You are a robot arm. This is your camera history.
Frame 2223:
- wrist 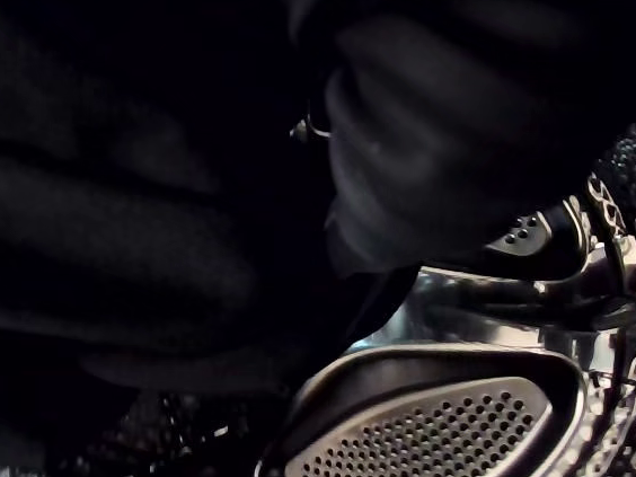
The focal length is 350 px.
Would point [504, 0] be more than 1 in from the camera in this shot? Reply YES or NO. YES
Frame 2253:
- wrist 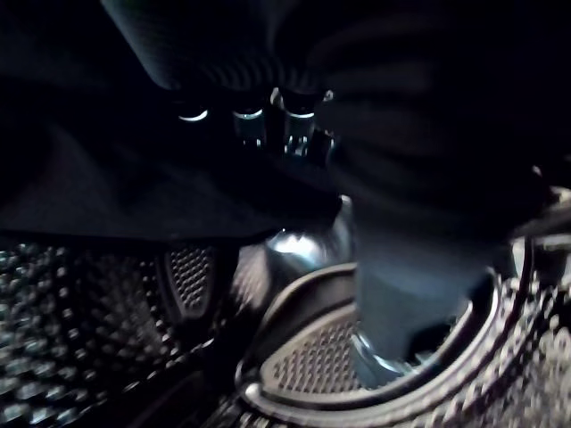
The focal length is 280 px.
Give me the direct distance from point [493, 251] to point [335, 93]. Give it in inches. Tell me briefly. They're about 2.1 in apart.
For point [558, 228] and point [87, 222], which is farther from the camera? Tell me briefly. Point [558, 228].
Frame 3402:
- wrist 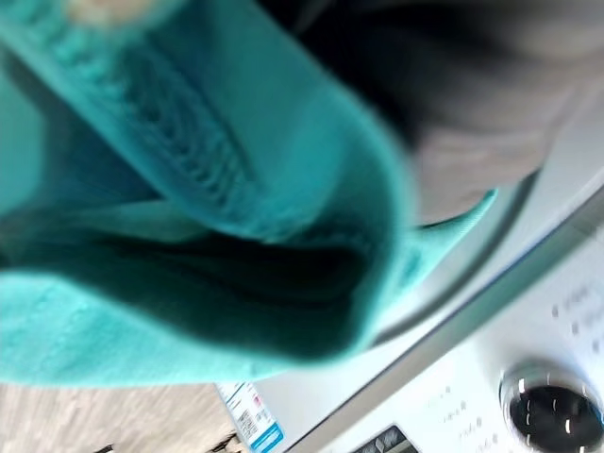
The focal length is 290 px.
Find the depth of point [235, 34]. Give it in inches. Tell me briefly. It's about 2.1 in away.
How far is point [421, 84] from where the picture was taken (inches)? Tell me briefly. Estimated at 2.4 in.
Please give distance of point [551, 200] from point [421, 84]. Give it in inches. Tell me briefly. 7.2 in or so.
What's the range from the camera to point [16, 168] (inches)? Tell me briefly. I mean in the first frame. The depth is 2.9 in.
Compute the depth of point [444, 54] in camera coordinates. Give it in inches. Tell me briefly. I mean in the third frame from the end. It's roughly 2.0 in from the lens.
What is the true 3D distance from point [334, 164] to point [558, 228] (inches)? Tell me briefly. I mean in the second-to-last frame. Somewhere around 5.9 in.
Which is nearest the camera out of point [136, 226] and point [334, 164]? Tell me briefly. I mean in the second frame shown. Point [334, 164] is closer to the camera.
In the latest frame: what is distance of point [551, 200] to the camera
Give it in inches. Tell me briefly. 7.3 in from the camera.
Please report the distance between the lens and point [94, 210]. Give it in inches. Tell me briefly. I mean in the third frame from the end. The camera is 3.1 in from point [94, 210].
